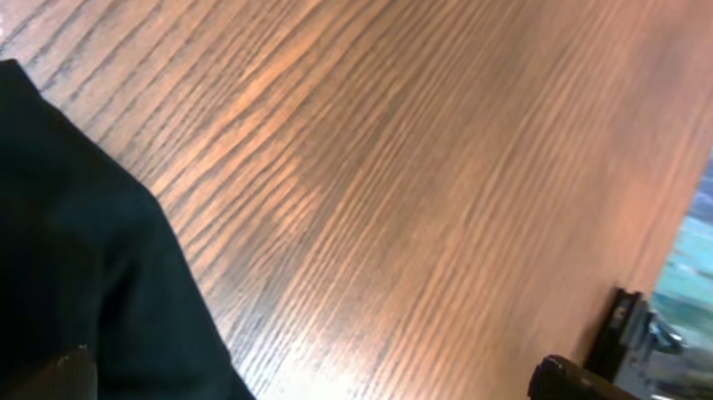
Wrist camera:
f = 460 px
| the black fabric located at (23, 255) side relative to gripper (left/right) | left |
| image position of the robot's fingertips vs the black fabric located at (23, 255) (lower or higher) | lower |
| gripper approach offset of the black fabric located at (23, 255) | 7.1 centimeters |
